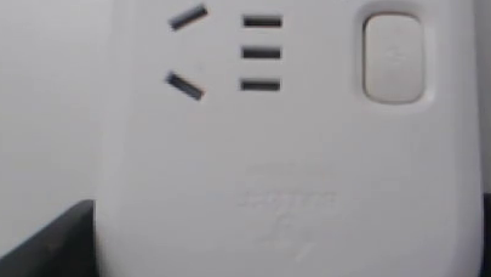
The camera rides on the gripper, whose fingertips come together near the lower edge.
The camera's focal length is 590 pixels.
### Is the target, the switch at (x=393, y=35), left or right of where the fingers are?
right

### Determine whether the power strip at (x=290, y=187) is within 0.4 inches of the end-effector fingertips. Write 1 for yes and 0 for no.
0

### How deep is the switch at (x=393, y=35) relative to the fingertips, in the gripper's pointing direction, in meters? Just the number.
0.008

